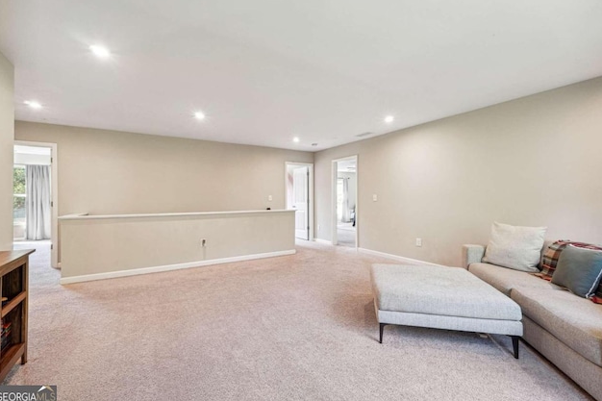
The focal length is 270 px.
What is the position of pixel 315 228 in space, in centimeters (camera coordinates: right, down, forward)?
(40, 74, 703)

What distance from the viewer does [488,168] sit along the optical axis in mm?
3631

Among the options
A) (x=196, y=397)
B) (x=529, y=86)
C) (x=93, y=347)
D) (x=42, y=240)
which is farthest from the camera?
(x=42, y=240)

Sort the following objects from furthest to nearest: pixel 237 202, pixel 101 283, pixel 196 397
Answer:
pixel 237 202, pixel 101 283, pixel 196 397

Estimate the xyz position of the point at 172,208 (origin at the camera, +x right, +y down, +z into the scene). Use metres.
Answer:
(-2.57, 0.15, 5.35)

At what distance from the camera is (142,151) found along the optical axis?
5086mm

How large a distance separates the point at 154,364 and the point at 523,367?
2581 mm

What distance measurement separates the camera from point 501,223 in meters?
3.31

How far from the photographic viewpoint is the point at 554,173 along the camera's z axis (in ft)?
9.87

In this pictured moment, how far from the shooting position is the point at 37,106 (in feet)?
11.7

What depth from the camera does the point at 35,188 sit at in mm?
7266

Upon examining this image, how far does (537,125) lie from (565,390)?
282 cm

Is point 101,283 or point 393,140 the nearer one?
point 101,283

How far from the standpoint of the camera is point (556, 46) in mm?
2152

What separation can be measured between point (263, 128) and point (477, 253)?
3.69 meters

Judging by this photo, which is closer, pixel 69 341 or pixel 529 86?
pixel 69 341

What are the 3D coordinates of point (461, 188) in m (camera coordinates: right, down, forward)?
(2.39, -0.17, 3.94)

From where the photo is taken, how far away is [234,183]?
19.7 ft

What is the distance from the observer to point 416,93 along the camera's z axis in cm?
313

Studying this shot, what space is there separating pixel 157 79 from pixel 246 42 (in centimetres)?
124

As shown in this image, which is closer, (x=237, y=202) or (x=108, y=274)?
(x=108, y=274)

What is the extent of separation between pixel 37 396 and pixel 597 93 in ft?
17.2

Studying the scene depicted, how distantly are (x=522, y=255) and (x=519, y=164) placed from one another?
124 centimetres
